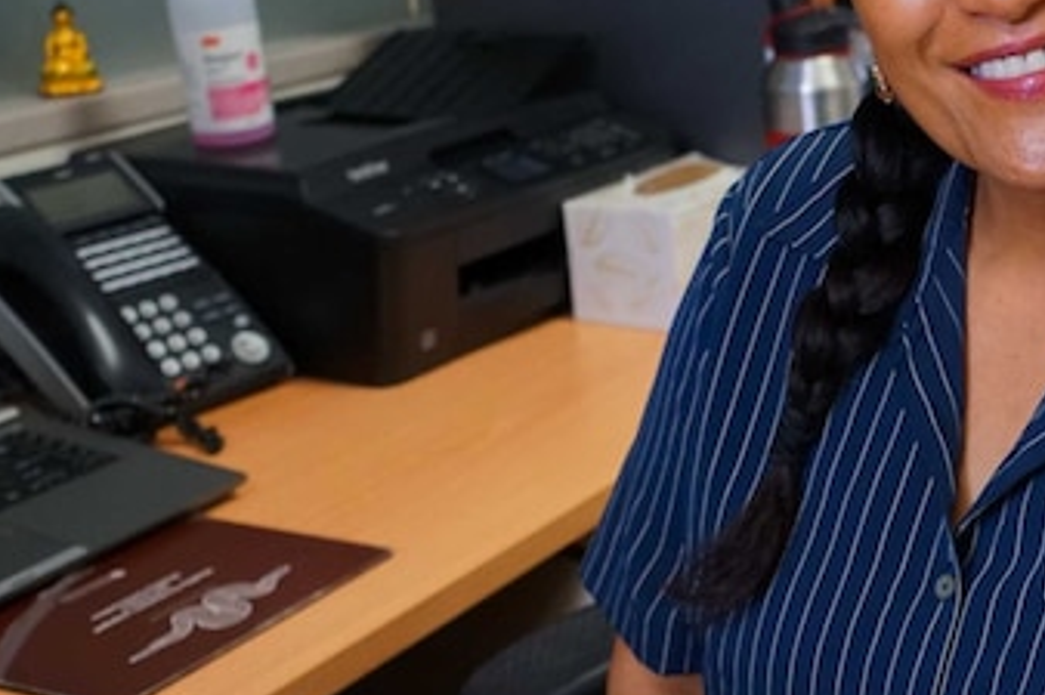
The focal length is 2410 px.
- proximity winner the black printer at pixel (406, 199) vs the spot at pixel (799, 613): spot at pixel (799, 613)
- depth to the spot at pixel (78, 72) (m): 1.8
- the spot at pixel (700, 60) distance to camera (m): 1.8
